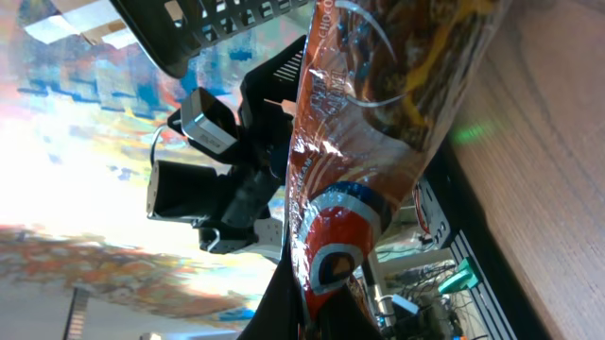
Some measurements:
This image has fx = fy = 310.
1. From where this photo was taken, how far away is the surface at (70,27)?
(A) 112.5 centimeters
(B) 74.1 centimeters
B
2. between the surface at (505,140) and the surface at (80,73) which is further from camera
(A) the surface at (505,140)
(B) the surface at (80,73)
B
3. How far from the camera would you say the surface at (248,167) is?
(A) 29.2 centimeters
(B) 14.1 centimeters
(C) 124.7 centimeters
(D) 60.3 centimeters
A
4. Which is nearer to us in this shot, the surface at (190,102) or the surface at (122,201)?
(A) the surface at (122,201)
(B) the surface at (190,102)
B
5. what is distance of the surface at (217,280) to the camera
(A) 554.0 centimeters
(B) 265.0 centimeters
B
